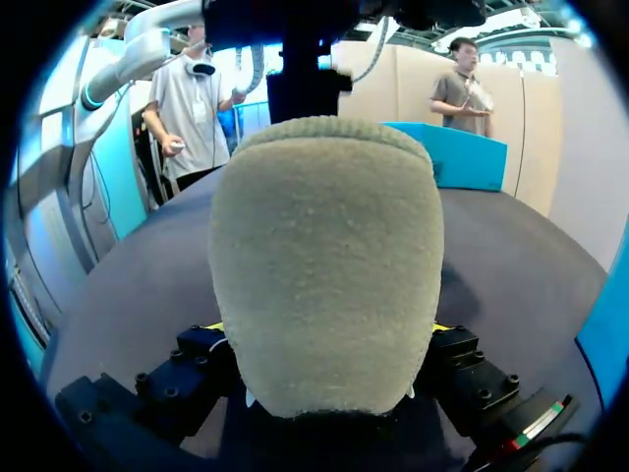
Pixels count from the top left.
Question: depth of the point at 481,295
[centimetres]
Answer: The point at 481,295 sits about 14.5cm away.

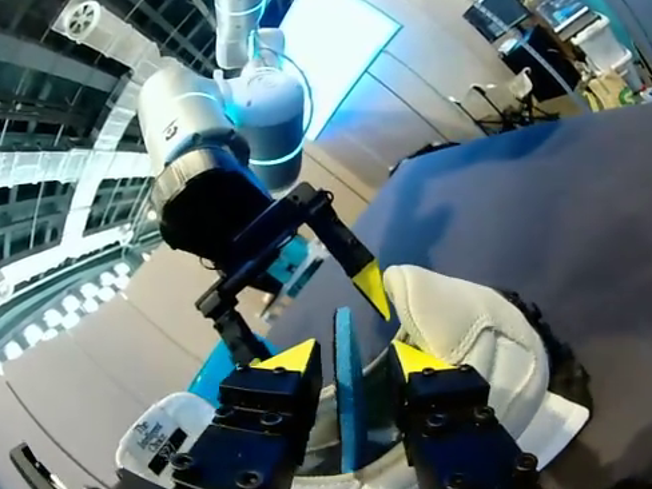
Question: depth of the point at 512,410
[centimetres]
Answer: The point at 512,410 sits about 7.9cm away.

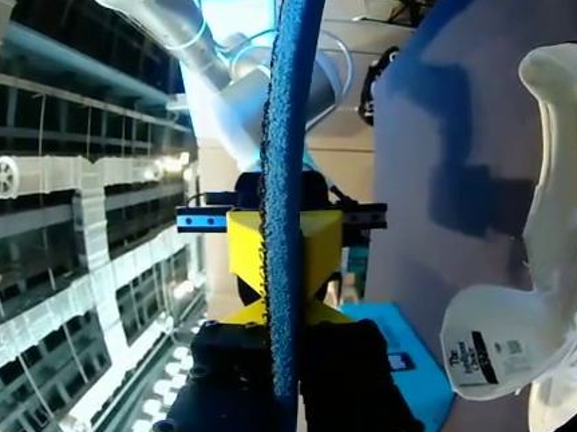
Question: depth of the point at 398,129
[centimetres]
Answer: The point at 398,129 sits about 66.3cm away.

